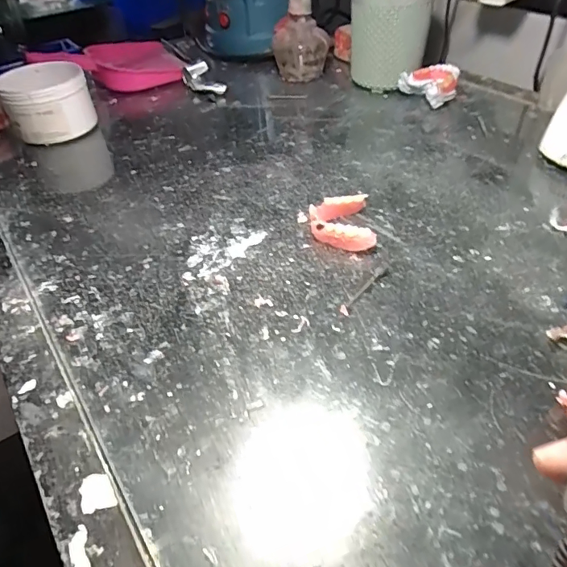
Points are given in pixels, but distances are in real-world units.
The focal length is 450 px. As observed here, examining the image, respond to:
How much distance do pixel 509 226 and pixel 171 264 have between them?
0.890ft

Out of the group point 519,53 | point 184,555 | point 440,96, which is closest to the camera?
point 184,555

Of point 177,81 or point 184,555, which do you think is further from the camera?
point 177,81

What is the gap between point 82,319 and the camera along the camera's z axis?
1.027 feet

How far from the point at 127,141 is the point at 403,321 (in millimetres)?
381

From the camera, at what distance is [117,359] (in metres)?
0.286

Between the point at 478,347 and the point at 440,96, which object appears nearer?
the point at 478,347

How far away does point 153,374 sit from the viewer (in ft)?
0.911

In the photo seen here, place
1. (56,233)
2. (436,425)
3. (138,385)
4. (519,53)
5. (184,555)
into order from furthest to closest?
(519,53) > (56,233) > (138,385) > (436,425) > (184,555)

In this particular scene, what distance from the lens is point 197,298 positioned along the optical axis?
12.70 inches

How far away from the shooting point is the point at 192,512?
0.218 metres

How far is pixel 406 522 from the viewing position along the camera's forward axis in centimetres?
21.1

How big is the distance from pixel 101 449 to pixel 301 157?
1.078 ft

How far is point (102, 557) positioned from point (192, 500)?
4.5 cm

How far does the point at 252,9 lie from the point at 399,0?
225 mm

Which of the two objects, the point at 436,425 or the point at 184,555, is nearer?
the point at 184,555

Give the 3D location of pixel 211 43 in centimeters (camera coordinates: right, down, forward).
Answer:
(-11.4, -38.2, 71.8)

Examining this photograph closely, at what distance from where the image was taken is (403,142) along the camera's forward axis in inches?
18.66

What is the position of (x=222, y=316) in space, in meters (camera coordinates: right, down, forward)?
(-0.041, 0.023, 0.308)

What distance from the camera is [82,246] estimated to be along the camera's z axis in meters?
0.372

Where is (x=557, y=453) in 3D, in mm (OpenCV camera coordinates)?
(94, 59, 156)

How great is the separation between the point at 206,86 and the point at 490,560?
0.583 m

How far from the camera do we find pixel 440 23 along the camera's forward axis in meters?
0.579
